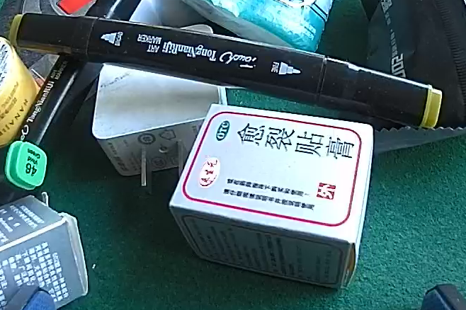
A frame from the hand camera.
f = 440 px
### Is the cardboard box at (271, 191) nearer to the camera than the black marker at (208, 57), or the other way round?
The cardboard box

### Give an estimate of the distance between the black marker at (208, 57) and the cardboard box at (271, 191). Answer in millimeters.
About 47mm

### Tell me the width of the black marker at (208, 57) in the real world. Answer in millimeters.
About 14mm

